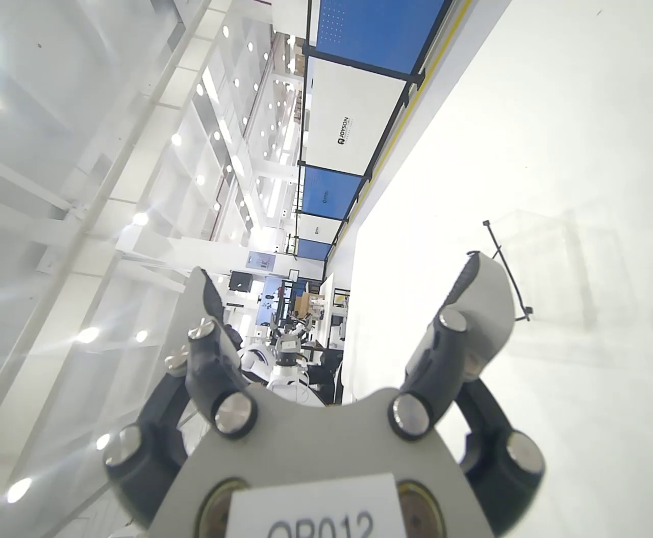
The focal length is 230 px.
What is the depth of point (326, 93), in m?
2.328
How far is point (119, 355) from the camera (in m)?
3.798
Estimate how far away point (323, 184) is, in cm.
350.3
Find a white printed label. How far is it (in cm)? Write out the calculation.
Location: (361, 507)
Edges: (230, 505), (399, 505)
Size in pixels = 399 − 230 = 169 px
Actual size ≈ 3.2 cm
Distance = focal length × actual size ÷ size in pixels = 230 × 3.2 ÷ 169 = 4.4 cm
